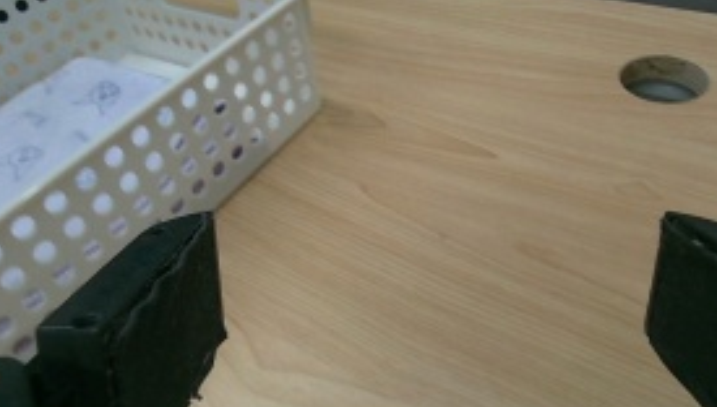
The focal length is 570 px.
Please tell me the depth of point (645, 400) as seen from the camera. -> 20.1 cm.
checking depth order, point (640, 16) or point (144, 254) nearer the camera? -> Point (144, 254).
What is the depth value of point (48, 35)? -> 39.7 cm.
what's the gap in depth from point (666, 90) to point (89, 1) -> 9.2 cm.
